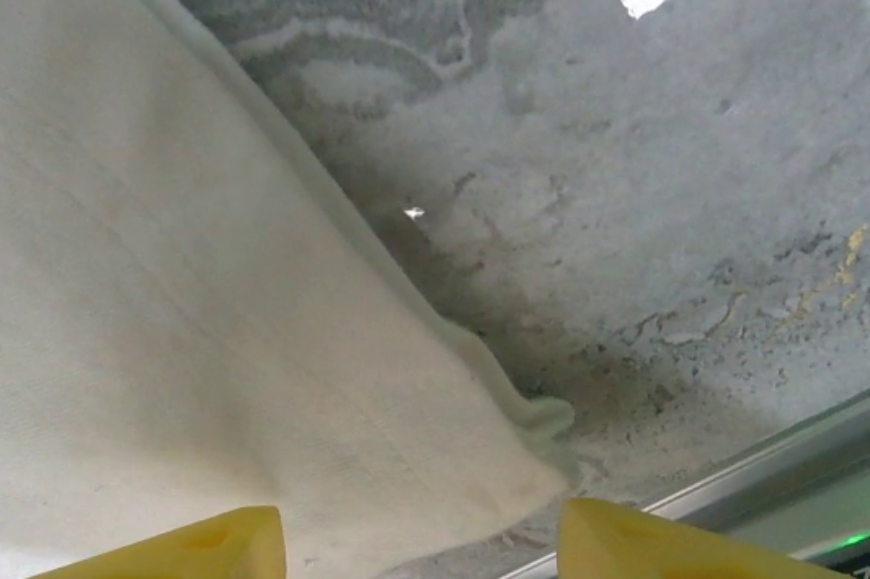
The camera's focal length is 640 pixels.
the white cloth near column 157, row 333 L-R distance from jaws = 0.035 metres to the left
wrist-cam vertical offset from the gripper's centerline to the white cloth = 0.031 metres up
